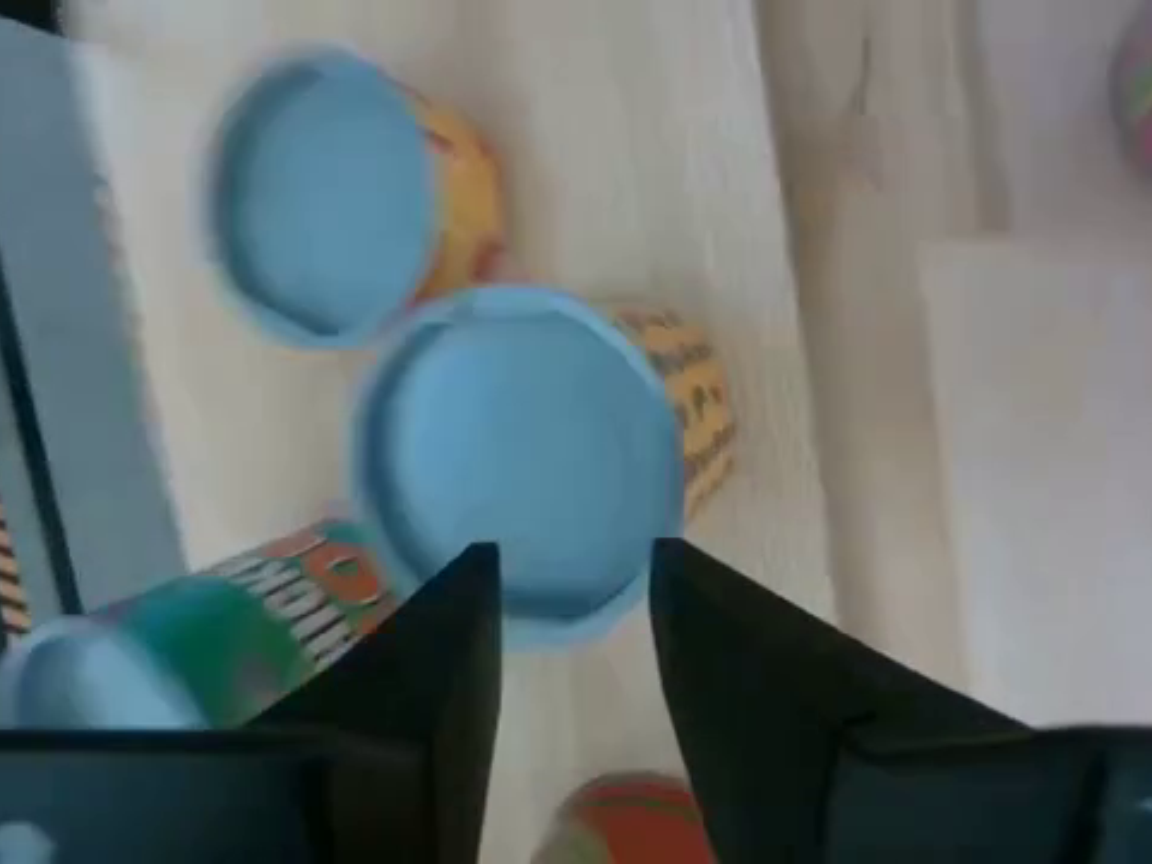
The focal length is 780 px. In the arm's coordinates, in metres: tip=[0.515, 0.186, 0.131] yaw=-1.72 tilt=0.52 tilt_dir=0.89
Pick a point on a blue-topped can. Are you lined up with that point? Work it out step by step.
Blue-topped can: at (517, 457)
Where the gripper would land: (637, 532)
Error right in the image ≈ -0.022 m
Error up in the image ≈ 0.013 m
Image right, in the arm's axes = (cos(yaw), sin(yaw)) = (cos(-1.72), sin(-1.72)) = (-0.149, -0.989)
Image up, in the arm's axes = (-sin(yaw), cos(yaw)) = (0.989, -0.149)
Move = error right * image right + error up * image up = -0.022 * (-0.149, -0.989) + 0.013 * (0.989, -0.149) = (0.016, 0.020) m
Target = tip + move = (0.515, 0.186) + (0.016, 0.020) = (0.531, 0.206) m
Distance to move = sqrt(0.016^2 + 0.020^2) = 0.026 m
Lined up (within 0.02 m)? 0.026 >= 0.02, so no
